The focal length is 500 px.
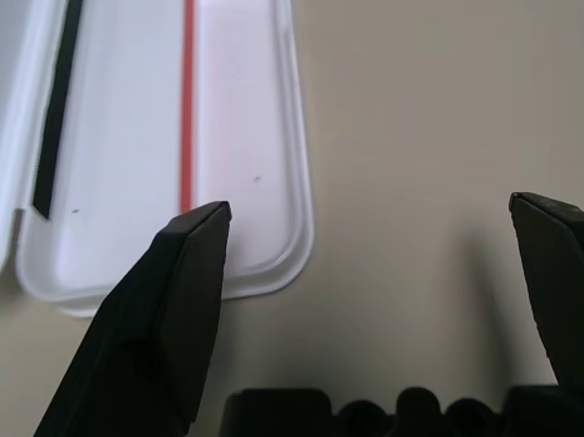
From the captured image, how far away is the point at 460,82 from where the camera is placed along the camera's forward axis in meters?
0.162

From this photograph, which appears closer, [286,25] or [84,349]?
[84,349]

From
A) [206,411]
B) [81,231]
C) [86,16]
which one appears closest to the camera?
[206,411]

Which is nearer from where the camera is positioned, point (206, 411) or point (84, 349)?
point (84, 349)

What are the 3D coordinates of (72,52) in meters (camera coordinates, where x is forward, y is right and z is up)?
(0.195, -0.085, 0.064)

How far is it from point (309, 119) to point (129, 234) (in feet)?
0.220

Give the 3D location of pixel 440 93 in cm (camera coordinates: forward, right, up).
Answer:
(16.1, 5.0, 4.2)

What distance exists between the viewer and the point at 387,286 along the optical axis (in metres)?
0.136

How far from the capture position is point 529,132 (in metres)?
0.151

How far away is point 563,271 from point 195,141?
12.2cm

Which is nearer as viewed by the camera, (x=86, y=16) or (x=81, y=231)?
(x=81, y=231)

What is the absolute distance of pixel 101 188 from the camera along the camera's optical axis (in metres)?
0.166

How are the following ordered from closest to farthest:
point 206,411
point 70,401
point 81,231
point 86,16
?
point 70,401, point 206,411, point 81,231, point 86,16

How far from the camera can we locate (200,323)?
0.101 metres

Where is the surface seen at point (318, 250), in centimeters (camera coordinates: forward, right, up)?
(14.3, 0.8, -0.9)

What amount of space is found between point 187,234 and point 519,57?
0.132m

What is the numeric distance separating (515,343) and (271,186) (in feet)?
0.271

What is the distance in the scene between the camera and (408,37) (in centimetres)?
17.3

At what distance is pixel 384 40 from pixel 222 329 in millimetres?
113

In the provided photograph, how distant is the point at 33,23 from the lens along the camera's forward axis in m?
0.192

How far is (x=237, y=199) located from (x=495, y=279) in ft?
0.263

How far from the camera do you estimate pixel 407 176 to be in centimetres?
14.9

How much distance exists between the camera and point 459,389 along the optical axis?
0.123 metres
